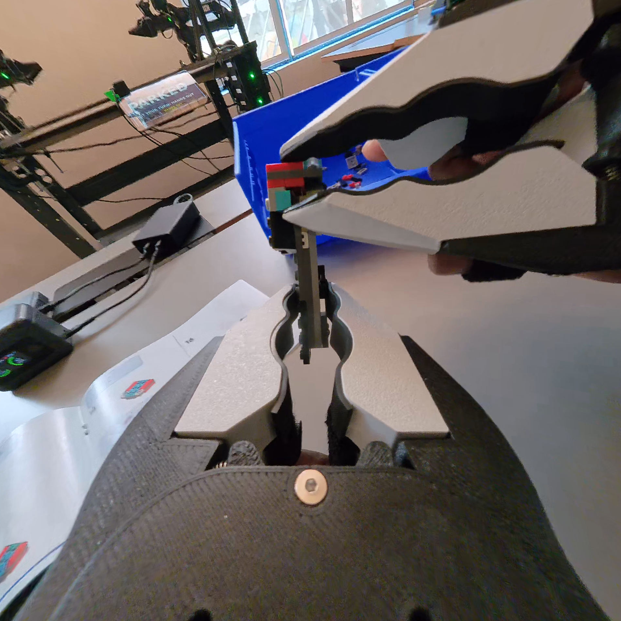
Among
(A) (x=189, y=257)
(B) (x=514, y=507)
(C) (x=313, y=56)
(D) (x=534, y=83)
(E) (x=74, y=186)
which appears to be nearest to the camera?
(B) (x=514, y=507)

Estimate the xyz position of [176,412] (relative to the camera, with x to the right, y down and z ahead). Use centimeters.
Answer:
(-3.5, 2.7, 6.8)

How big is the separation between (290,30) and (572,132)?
10.525 feet

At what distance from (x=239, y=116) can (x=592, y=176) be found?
48.9cm

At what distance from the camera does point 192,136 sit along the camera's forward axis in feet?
5.955

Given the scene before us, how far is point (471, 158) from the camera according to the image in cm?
12.6

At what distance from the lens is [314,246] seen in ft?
0.397

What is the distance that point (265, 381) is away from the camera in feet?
0.252

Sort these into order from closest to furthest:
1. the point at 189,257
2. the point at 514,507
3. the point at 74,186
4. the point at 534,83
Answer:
the point at 514,507, the point at 534,83, the point at 189,257, the point at 74,186

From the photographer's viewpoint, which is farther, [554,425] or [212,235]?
[212,235]

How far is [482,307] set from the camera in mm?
206

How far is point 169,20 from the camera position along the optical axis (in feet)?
4.108

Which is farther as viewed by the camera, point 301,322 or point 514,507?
point 301,322

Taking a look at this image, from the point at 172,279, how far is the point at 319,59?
3.034 metres

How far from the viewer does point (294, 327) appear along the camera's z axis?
238 millimetres

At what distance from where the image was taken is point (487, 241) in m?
0.083

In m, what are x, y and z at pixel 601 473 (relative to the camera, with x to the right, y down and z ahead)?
(0.143, 0.081, 0.130)

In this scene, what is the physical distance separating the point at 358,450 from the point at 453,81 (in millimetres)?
179

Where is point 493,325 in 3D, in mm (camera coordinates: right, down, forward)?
(134, 11, 194)

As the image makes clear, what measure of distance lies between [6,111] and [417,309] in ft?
6.227

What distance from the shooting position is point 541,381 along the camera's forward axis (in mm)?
162

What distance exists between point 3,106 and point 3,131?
374 millimetres

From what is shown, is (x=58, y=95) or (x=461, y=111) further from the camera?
(x=58, y=95)
